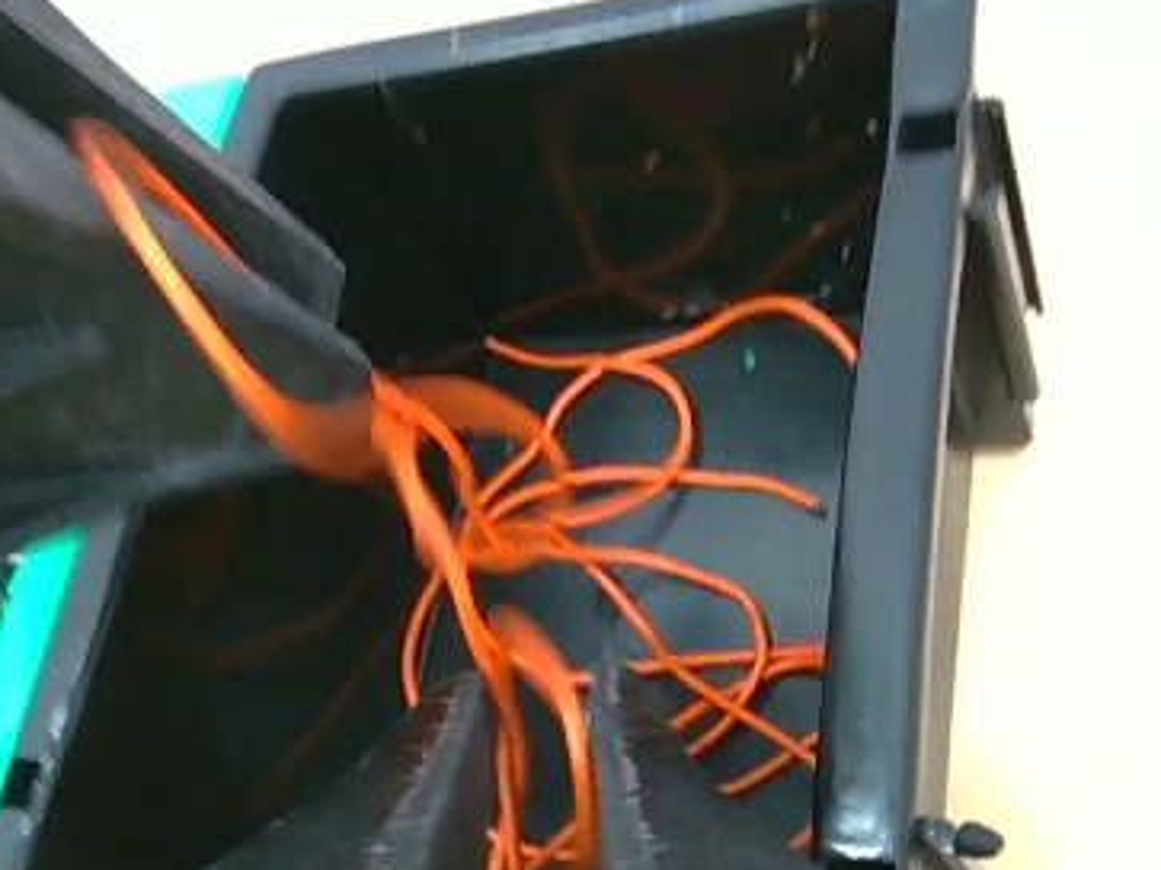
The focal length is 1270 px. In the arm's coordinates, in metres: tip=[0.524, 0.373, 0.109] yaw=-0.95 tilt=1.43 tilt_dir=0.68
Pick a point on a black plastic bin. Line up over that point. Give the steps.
Black plastic bin: at (225, 657)
Where the gripper would land: (720, 856)
Gap right in the picture ~ -0.061 m
Gap up in the picture ~ 0.025 m
Picture right, in the arm's axes = (cos(yaw), sin(yaw)) = (cos(-0.95), sin(-0.95)) = (0.582, -0.813)
Picture up, in the arm's axes = (-sin(yaw), cos(yaw)) = (0.813, 0.582)
Move = gap right * picture right + gap up * picture up = -0.061 * (0.582, -0.813) + 0.025 * (0.813, 0.582) = (-0.015, 0.064) m
New position = tip + move = (0.524, 0.373) + (-0.015, 0.064) = (0.509, 0.437) m
Distance to move = sqrt((-0.015)**2 + 0.064**2) = 0.066 m
Lined up to begin with (within 0.02 m)? 0.066 >= 0.02, so no
